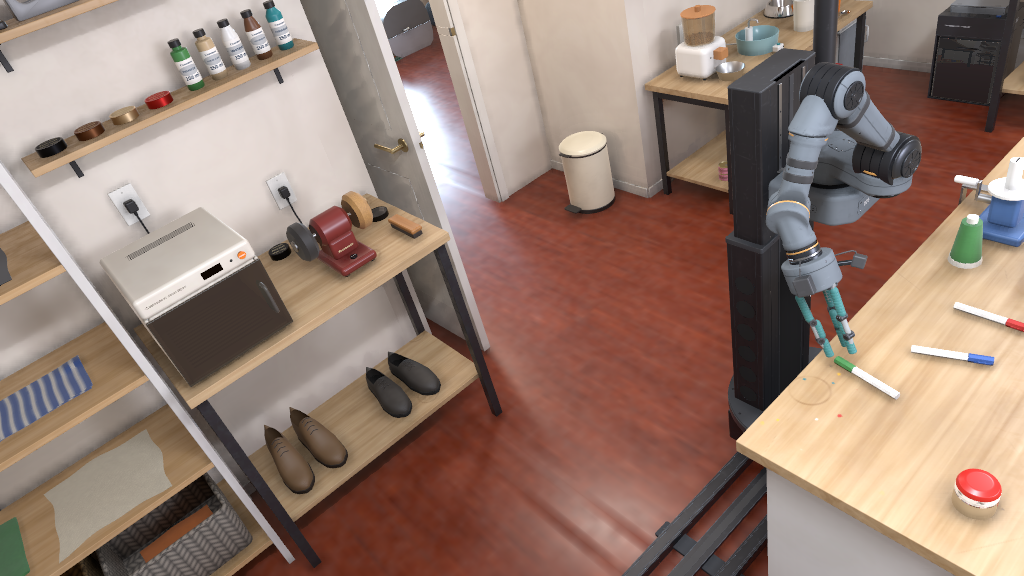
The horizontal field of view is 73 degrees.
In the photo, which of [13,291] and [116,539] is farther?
[116,539]

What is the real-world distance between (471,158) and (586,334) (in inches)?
79.49

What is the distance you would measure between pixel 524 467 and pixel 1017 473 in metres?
1.589

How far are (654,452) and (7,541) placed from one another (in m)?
1.995

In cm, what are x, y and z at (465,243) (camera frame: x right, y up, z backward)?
(-25.3, 24.2, -378.4)

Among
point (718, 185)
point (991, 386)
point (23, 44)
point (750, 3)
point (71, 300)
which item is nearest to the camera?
point (991, 386)

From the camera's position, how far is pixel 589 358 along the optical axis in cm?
286.3

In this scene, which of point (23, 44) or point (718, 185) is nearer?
point (23, 44)

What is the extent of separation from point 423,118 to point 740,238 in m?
3.922

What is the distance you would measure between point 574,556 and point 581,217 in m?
1.974

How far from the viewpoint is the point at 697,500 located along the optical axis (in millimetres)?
2193

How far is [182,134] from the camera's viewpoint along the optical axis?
6.916 feet

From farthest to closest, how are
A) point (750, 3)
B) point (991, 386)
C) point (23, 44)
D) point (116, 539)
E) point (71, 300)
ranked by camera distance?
point (750, 3)
point (116, 539)
point (71, 300)
point (23, 44)
point (991, 386)

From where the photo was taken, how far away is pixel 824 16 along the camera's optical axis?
1609 mm

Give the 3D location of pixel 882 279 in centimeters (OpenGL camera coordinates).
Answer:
(151.1, 3.5, -283.7)

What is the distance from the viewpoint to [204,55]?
1.986m

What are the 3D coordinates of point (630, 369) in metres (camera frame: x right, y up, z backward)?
(0.470, -0.324, -2.761)

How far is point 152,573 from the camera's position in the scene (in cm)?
211.5

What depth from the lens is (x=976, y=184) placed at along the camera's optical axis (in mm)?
1622

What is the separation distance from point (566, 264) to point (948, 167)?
1.883 metres

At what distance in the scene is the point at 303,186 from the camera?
2.419m

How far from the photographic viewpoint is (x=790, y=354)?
2.126 meters
